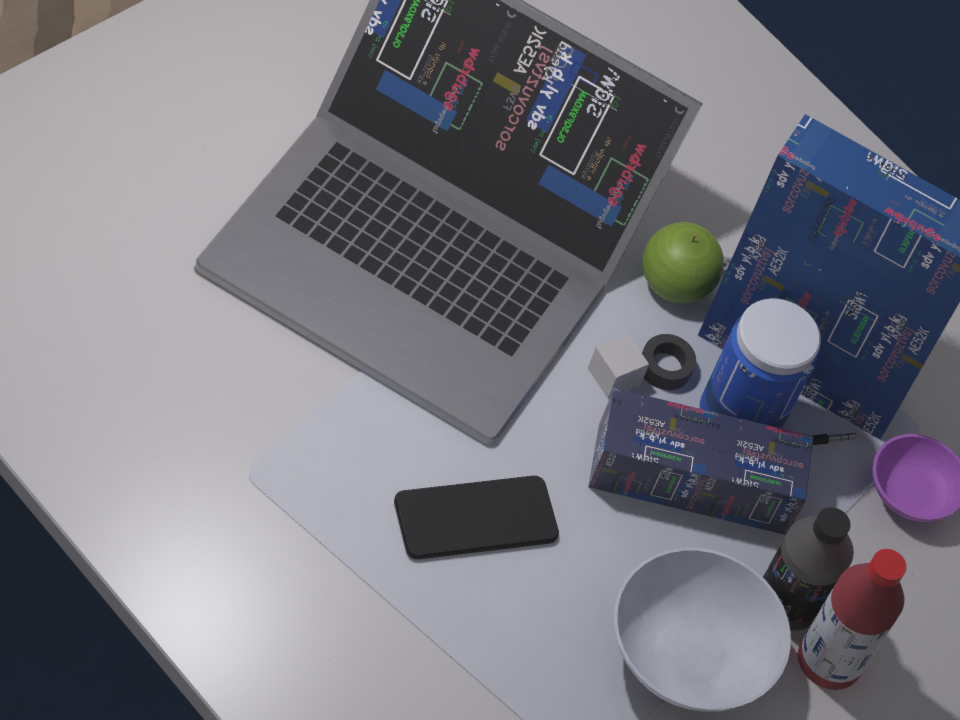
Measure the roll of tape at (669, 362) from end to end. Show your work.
Real size: about 5.5 cm
Endpoints: (669, 334), (669, 389)
Size in the image = 389 - 334 = 55 px
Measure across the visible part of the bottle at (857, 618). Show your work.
Real size: about 6.0 cm
Endpoints: (826, 599), (886, 635)
Size in the image = sqrt((886 - 826)^2 + (635 - 599)^2) = 70 px
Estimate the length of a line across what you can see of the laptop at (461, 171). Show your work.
Real size: about 37.6 cm
Endpoints: (348, 361), (553, 18)
Size in the image = sqrt((553 - 348)^2 + (361 - 18)^2) = 400 px
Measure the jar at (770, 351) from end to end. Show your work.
Real size: about 11.7 cm
Endpoints: (740, 418), (793, 303)
Size in the image = sqrt((793 - 740)^2 + (418 - 303)^2) = 127 px
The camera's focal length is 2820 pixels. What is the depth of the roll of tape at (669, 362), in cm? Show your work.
Depth = focal length * real size / size in the image = 2820 * 5.5 / 55 = 282.0 cm
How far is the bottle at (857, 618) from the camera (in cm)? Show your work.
Depth = focal length * real size / size in the image = 2820 * 6.0 / 70 = 241.7 cm
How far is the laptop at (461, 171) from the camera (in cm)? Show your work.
Depth = focal length * real size / size in the image = 2820 * 37.6 / 400 = 265.1 cm
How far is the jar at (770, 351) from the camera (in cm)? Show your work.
Depth = focal length * real size / size in the image = 2820 * 11.7 / 127 = 259.8 cm
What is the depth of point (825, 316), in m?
2.58
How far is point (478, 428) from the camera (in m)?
2.58
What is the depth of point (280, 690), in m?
2.41
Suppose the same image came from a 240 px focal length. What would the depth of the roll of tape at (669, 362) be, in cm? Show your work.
Depth = focal length * real size / size in the image = 240 * 5.5 / 55 = 24.0 cm
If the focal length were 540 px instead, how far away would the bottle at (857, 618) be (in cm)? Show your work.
Depth = focal length * real size / size in the image = 540 * 6.0 / 70 = 46.3 cm
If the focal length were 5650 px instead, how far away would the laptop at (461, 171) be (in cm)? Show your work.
Depth = focal length * real size / size in the image = 5650 * 37.6 / 400 = 531.1 cm
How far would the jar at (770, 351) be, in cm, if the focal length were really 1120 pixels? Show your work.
Depth = focal length * real size / size in the image = 1120 * 11.7 / 127 = 103.2 cm
